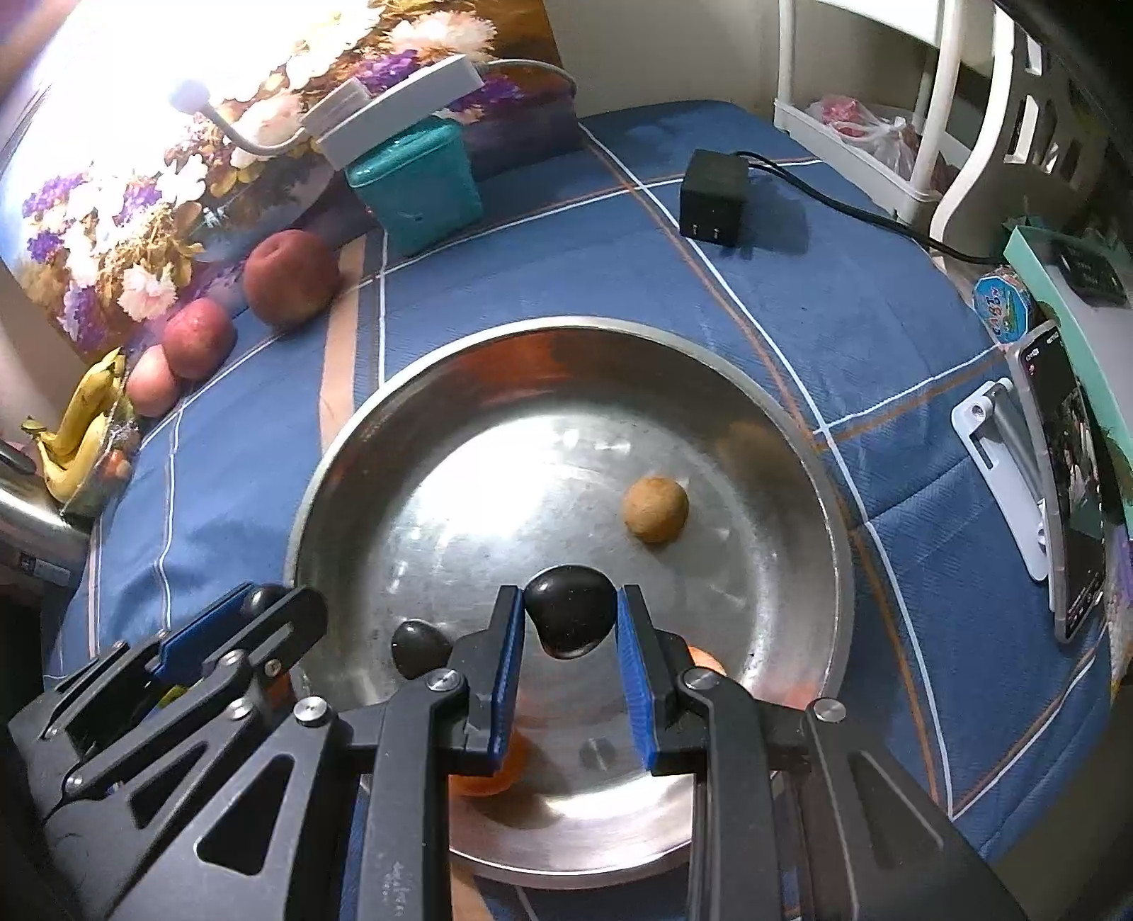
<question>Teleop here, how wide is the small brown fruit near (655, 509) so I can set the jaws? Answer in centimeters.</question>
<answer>2.5</answer>
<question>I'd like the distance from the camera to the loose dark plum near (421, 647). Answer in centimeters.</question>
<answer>15.7</answer>
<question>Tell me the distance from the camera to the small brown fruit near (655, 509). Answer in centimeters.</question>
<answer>15.6</answer>
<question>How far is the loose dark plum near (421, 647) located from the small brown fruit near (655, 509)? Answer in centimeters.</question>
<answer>10.5</answer>
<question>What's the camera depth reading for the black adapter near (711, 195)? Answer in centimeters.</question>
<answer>19.4</answer>
